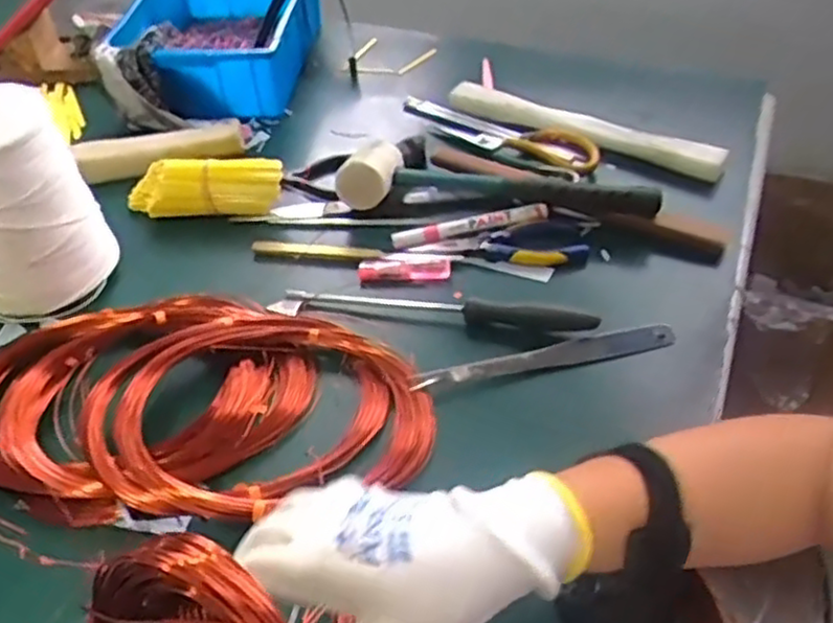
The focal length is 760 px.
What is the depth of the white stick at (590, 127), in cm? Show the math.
Edges: (448, 95), (725, 167)
True size parallel to the image plane ≈ 29.9 cm
Size in pixels = √((725 − 448)² + (167 − 95)²) = 286 px
Depth = focal length × true size / size in pixels = 760 × 29.9 / 286 = 79.5 cm
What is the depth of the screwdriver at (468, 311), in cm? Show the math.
Edges: (285, 291), (601, 323)
True size parallel to the image plane ≈ 25.5 cm
Size in pixels = √((601 − 285)² + (323 − 291)²) = 318 px
Depth = focal length × true size / size in pixels = 760 × 25.5 / 318 = 60.9 cm
